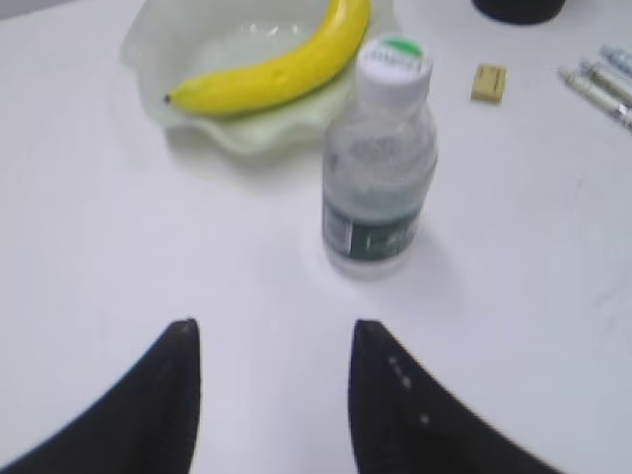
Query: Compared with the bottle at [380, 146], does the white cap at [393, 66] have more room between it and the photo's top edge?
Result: no
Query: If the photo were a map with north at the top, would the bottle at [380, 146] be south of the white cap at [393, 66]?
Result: yes
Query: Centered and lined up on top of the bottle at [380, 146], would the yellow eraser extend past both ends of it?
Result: no
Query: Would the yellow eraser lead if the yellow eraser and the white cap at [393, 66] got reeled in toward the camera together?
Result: no
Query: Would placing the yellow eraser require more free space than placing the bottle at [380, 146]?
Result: no
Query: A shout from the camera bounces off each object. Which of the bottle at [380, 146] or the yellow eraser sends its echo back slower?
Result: the yellow eraser
